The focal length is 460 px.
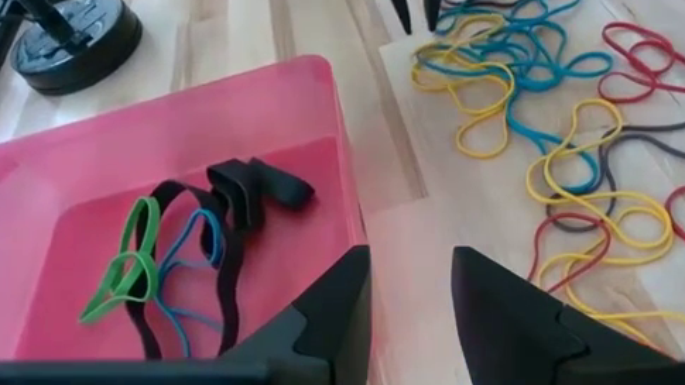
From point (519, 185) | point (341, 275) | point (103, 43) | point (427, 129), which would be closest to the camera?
point (341, 275)

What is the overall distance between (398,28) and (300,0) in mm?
118

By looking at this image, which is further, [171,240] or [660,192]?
[171,240]

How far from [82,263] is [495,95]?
1.022 feet

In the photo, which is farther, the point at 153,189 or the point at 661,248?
the point at 153,189

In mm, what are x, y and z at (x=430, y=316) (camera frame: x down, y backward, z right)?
(66, -242, 47)

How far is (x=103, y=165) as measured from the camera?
34.1 centimetres

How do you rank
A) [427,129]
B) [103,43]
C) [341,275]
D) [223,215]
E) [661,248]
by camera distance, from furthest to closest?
[103,43], [427,129], [223,215], [661,248], [341,275]

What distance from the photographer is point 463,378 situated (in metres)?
0.22

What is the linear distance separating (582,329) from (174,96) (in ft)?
0.95

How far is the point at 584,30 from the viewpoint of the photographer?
0.32m

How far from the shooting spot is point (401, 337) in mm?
241

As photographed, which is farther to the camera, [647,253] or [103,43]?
[103,43]

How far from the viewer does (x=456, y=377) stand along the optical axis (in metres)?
0.22

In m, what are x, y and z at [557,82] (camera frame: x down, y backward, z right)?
(-0.075, -0.299, 0.146)

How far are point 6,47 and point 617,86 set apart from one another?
2.011 feet

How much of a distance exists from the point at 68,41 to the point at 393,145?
357 millimetres

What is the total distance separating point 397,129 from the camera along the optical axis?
1.048ft

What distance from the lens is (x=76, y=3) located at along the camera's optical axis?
19.76 inches

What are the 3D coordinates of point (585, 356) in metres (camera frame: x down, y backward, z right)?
(0.021, -0.057, 0.031)

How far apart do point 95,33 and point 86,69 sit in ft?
0.13

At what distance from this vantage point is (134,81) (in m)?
0.44

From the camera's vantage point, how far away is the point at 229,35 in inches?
17.30
